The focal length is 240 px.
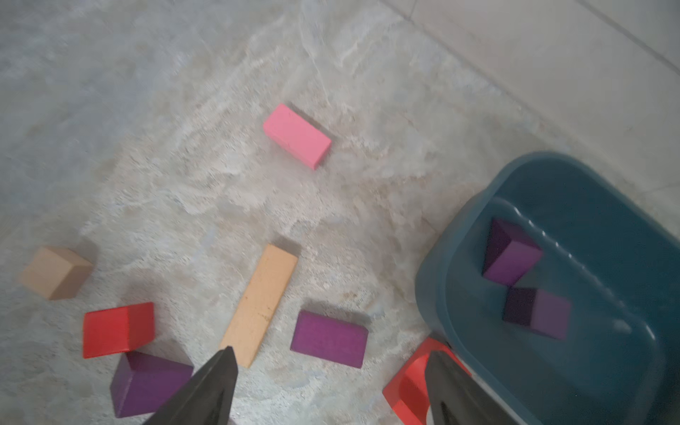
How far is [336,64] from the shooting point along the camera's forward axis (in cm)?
25.8

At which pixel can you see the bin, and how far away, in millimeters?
(442, 264), 158 millimeters

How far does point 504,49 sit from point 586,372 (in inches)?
11.53

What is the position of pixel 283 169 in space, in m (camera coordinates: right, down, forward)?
(-0.048, -0.045, 0.231)

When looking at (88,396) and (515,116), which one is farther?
(515,116)

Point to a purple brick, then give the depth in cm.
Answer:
[329, 338], 19.4 cm

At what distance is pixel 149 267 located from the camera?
0.207 m

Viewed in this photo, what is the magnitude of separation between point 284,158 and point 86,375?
0.231 metres

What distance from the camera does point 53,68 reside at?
236 millimetres

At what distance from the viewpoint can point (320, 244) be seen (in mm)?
221

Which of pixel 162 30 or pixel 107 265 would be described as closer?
pixel 107 265

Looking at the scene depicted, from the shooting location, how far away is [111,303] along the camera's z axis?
200 millimetres

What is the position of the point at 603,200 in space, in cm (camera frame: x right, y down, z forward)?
(21.2, -1.3, 18.6)

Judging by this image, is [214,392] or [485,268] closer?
[214,392]

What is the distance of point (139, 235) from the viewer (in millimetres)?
212

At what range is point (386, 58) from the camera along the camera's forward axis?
10.38 inches

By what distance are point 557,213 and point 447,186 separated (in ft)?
0.318

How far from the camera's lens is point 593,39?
195 mm

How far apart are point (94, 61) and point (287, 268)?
10.99 inches
